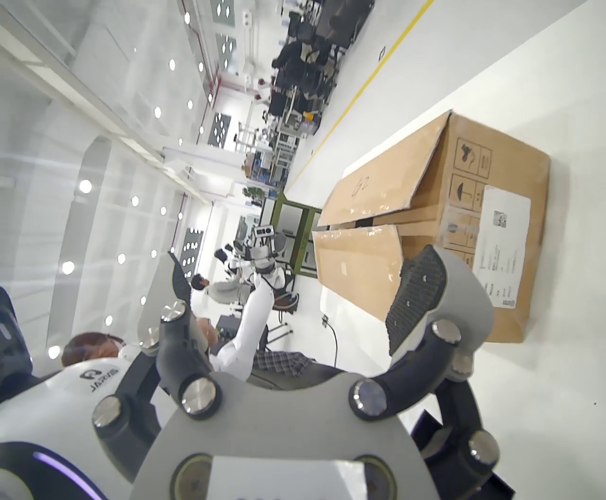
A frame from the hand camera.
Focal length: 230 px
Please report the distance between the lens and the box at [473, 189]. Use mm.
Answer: 226
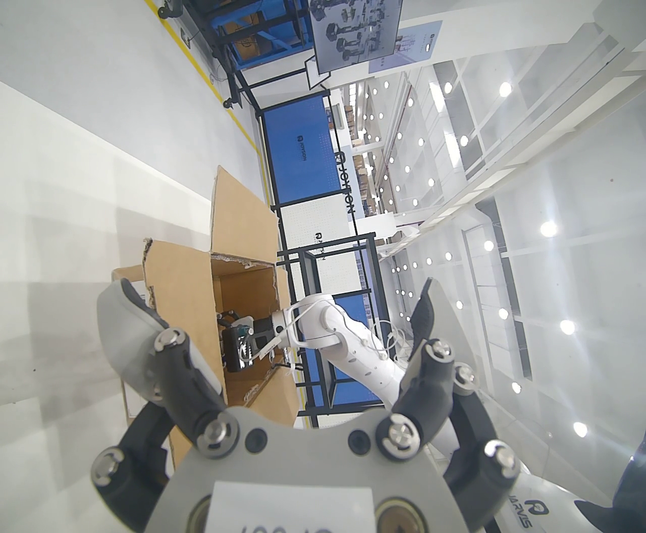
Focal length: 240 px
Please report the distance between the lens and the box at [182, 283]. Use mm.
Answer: 243
